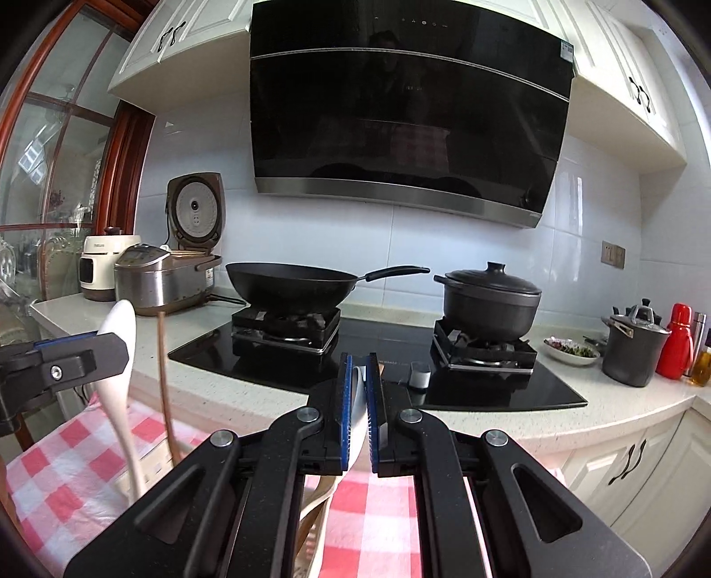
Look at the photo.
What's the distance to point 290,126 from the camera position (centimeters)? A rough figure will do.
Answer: Looks like 65 centimeters.
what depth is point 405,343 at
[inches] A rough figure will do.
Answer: Roughly 26 inches from the viewpoint.
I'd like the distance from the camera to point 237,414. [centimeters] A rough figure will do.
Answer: About 32 centimeters.
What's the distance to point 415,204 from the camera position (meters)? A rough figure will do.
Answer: Its depth is about 0.76 meters.
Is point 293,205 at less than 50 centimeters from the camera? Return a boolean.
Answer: false
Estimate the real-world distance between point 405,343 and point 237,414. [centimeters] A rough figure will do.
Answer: About 43 centimeters.
